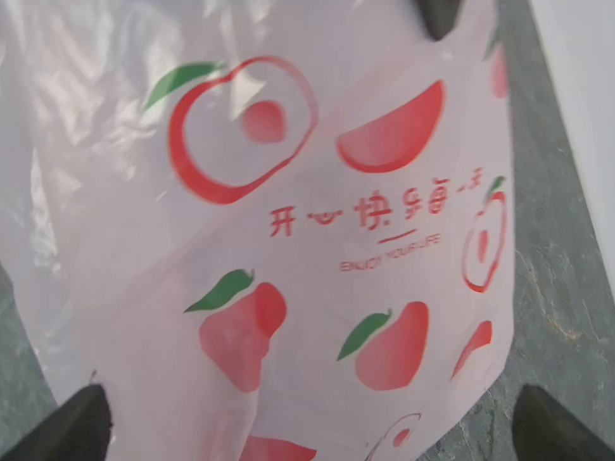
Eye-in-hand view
The spot at 524,64 is how far from the camera, in mm?
=> roughly 506 millimetres
The spot at 543,266 is how far from the camera, in mm?
=> roughly 499 millimetres
The spot at 577,342 is how far from the camera, in mm?
=> roughly 527 millimetres
The spot at 388,225 is how far from the camera, in mm?
=> roughly 193 millimetres
